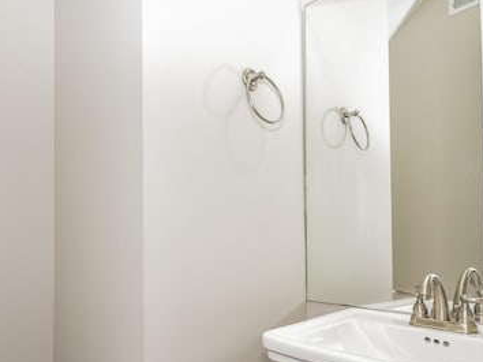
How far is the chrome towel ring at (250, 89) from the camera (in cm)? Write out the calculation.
Edge pixels: (254, 69), (269, 126)
Actual span ≈ 18.3 cm
Apparent span = √((269 - 254)² + (126 - 69)²) = 59 px
Focal length ≈ 380 px
Distance from the camera = focal length × actual span / apparent span = 380 × 18.3 / 59 = 117.9 cm
